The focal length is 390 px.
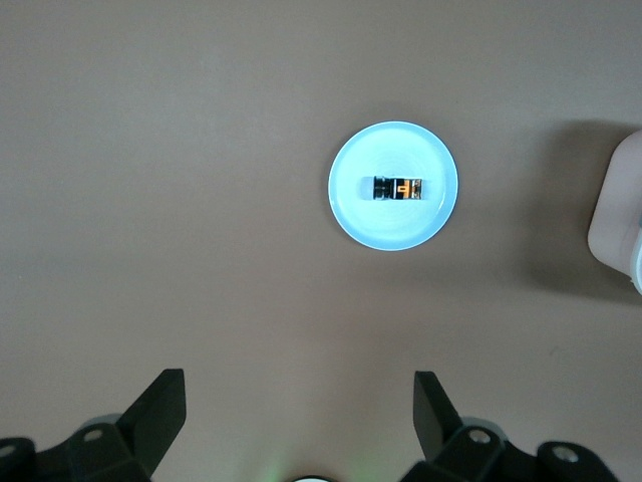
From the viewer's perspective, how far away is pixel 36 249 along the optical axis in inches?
24.60

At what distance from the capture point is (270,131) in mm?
569

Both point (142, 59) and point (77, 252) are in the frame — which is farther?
point (77, 252)

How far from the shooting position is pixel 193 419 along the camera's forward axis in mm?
682

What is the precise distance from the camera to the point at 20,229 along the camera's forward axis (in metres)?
0.619

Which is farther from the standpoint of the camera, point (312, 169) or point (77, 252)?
point (77, 252)

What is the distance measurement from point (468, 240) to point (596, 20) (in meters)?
0.335

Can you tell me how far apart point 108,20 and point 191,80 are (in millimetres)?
139

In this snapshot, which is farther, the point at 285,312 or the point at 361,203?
the point at 285,312

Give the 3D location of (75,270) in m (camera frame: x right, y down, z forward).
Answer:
(-0.406, 0.041, 0.630)

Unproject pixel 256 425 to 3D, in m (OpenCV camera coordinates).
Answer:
(-0.119, 0.315, 0.679)

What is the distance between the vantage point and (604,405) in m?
0.640

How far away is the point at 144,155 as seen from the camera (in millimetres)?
584

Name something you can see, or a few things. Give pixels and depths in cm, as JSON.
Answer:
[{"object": "plate", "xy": [350, 216], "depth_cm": 58.5}]

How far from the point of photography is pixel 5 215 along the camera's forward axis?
2.017ft

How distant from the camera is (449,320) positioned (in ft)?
2.036

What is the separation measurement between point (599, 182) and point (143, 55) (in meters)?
0.685

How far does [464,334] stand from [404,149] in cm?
31.0
